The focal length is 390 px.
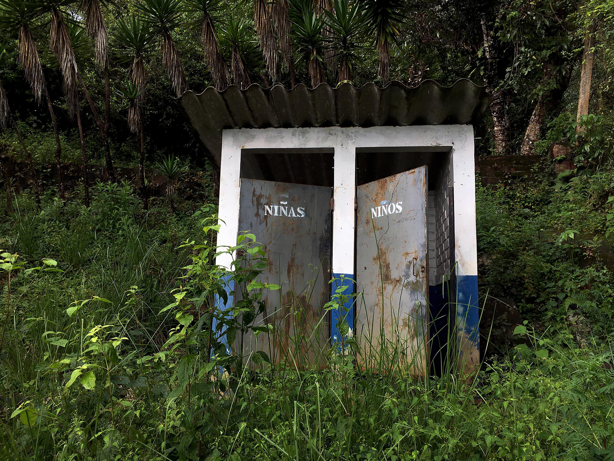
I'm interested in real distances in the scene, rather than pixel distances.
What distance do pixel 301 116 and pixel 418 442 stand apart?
125 inches

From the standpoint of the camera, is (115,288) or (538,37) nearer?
(115,288)

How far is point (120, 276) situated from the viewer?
16.2 feet

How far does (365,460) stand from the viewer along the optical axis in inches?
77.6

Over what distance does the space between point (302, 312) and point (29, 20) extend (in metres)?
7.55

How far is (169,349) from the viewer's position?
4.22 m

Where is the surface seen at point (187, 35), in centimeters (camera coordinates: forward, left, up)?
(1184, 362, 591)

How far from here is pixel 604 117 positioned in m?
6.90

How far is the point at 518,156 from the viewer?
7969 mm

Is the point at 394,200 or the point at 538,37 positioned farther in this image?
the point at 538,37

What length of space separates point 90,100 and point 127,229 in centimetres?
299

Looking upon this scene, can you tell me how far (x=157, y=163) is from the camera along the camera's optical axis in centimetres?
937

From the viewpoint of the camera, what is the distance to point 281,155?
16.6 ft

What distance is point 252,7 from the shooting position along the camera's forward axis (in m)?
10.1

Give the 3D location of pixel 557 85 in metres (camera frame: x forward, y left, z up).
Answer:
(9.02, -5.80, 3.34)

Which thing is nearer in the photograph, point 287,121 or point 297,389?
point 297,389

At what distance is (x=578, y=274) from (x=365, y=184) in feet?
9.58

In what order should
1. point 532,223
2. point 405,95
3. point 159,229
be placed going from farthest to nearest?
point 159,229 > point 532,223 > point 405,95

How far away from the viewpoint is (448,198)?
405 cm

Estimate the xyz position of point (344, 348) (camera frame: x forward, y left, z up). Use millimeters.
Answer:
(2322, -224, -705)

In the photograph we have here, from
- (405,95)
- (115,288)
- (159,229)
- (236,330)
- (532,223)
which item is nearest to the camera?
(236,330)

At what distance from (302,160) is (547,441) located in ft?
13.4

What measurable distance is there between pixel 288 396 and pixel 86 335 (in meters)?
1.09
